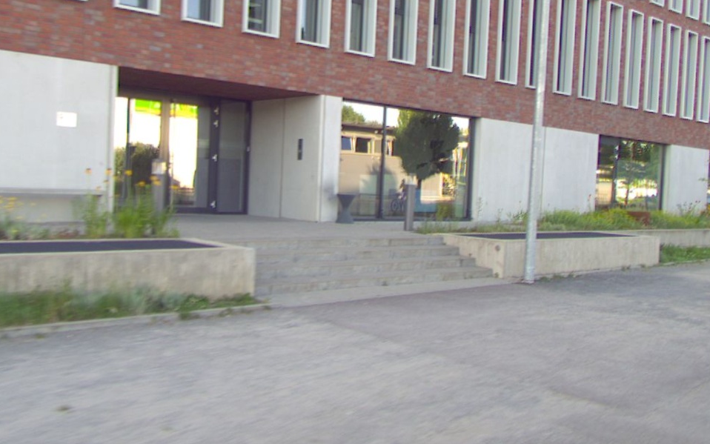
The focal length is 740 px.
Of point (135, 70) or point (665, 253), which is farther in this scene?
point (665, 253)

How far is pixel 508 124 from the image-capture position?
19972 millimetres

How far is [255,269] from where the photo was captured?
31.2 ft

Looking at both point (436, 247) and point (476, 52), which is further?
point (476, 52)

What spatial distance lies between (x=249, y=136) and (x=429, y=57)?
4588 mm

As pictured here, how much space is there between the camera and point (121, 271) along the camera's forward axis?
758cm

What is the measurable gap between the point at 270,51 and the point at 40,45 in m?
4.66

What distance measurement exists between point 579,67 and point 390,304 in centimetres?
1529

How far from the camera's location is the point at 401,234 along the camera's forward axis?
1256 cm

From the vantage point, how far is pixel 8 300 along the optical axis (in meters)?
6.48

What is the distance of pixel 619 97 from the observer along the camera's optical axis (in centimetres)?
2380

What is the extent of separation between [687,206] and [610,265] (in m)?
12.8

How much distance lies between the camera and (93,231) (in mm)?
9219

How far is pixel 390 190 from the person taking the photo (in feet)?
60.8

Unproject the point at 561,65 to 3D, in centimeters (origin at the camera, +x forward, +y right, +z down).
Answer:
(2147, 569, -424)

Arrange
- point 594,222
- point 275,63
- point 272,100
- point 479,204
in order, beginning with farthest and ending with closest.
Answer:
point 479,204
point 594,222
point 272,100
point 275,63

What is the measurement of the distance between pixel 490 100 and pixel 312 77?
6.07m

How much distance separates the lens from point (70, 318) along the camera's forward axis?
665 centimetres

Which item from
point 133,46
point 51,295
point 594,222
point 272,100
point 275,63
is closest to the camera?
point 51,295

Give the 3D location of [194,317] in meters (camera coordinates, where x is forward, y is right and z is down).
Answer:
(7.50, -1.67, 0.96)

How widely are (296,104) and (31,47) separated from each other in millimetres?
6213

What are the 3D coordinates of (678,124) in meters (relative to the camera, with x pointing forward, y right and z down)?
(26.88, 10.97, -3.25)

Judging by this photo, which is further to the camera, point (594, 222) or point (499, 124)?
point (499, 124)
